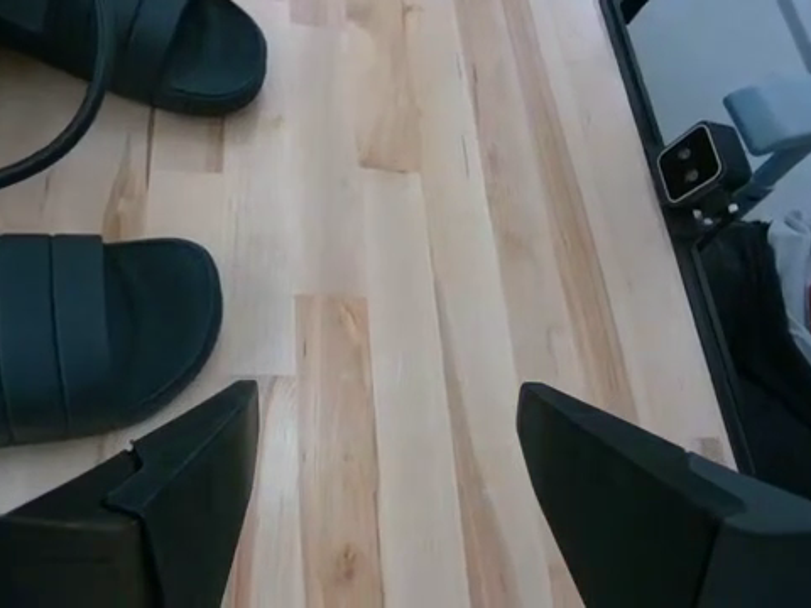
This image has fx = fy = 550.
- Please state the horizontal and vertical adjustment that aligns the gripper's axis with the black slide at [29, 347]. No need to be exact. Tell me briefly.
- Shift 142 millimeters to the left and 38 millimeters down.
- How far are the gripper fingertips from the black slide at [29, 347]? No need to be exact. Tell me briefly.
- roughly 186 millimeters
